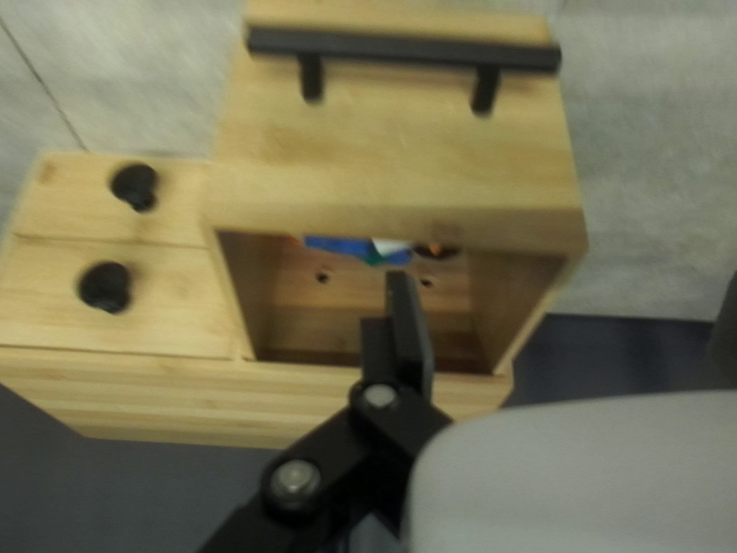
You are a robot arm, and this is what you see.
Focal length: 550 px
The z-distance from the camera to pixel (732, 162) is 38.7 centimeters.
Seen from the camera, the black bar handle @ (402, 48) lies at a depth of 22.6 centimeters.
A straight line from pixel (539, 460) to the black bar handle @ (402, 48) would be 19.2 centimeters long.
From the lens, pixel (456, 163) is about 23.8 centimeters away.
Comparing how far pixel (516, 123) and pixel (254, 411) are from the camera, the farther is pixel (254, 411).
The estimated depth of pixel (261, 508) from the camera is 9.5 centimeters.
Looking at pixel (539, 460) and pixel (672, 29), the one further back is pixel (672, 29).
